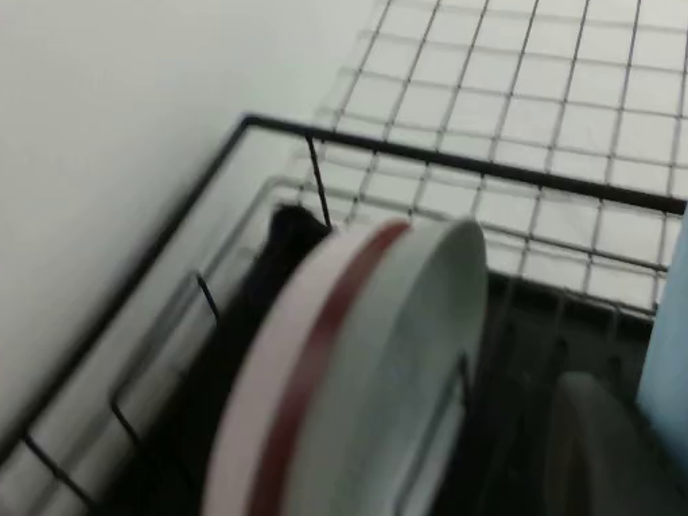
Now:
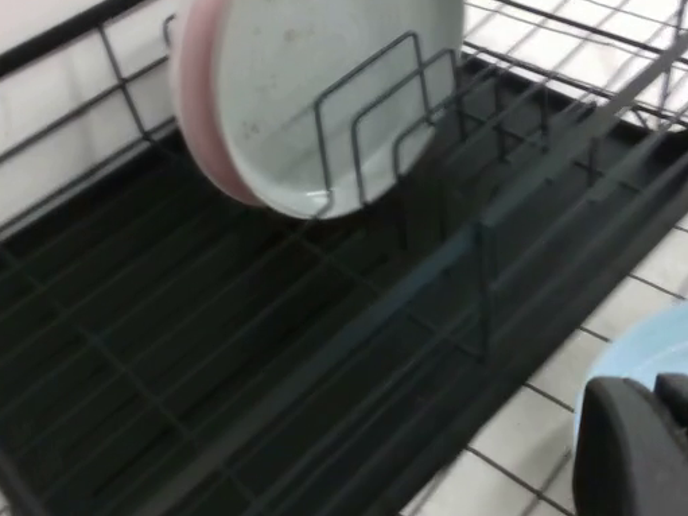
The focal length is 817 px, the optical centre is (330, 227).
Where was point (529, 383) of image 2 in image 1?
out of view
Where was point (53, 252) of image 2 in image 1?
out of view
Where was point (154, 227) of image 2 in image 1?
out of view
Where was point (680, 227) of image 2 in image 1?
out of view
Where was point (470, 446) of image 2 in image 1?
out of view
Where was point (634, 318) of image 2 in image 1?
out of view
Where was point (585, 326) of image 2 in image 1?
out of view
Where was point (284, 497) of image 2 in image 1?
out of view
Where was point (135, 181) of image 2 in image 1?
out of view
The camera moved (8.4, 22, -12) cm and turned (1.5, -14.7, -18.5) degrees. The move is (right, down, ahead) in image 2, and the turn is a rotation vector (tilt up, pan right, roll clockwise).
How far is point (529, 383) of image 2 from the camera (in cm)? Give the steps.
Same point in image 1: out of view, so can't triangulate
Depth by eye ≈ 42.5 cm
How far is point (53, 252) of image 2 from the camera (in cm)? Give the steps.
Same point in image 1: out of view, so can't triangulate
Depth by eye ≈ 52.6 cm
